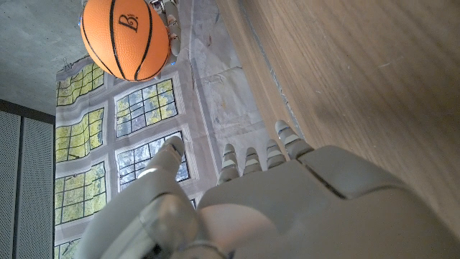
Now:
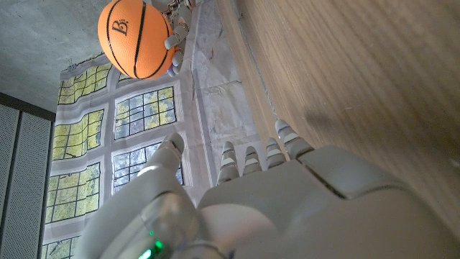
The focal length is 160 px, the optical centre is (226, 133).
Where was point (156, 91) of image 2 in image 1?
[155, 85]
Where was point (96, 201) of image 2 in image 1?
[104, 200]
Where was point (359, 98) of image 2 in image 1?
[400, 53]
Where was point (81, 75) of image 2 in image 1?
[77, 74]
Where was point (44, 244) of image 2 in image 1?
[56, 245]
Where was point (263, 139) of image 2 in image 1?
[269, 127]
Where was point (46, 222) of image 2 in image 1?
[56, 224]
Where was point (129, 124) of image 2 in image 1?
[130, 121]
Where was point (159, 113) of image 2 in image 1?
[160, 107]
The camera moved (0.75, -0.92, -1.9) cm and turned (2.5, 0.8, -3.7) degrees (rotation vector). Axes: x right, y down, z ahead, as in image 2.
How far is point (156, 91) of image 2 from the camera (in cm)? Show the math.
Match in image 1: (155, 85)
Lens distortion: small
Without the rotation = (155, 85) rotated by (-2.5, -0.8, 3.7) degrees = (156, 88)
Shift in y = 88 - 91 = -3 px, too small to triangulate
Estimated depth: about 69.5 cm
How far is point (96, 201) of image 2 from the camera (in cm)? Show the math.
Match in image 1: (104, 200)
Lens distortion: small, but non-square pixels can throw off triangulation
Estimated depth: about 59.1 cm
